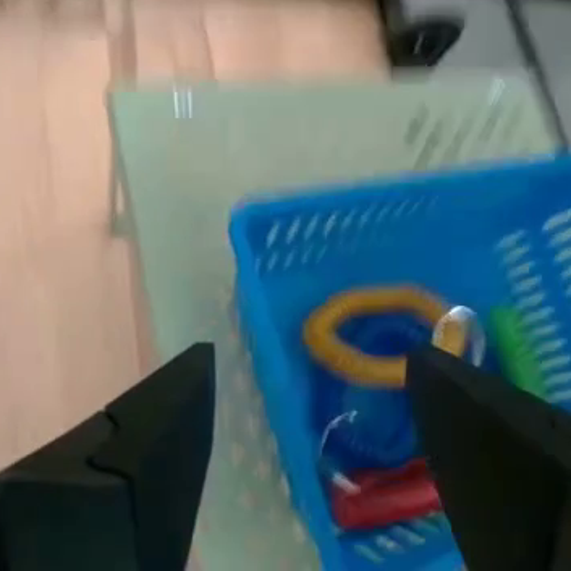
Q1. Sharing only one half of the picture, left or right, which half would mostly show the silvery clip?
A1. right

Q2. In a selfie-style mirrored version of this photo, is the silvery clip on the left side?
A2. yes

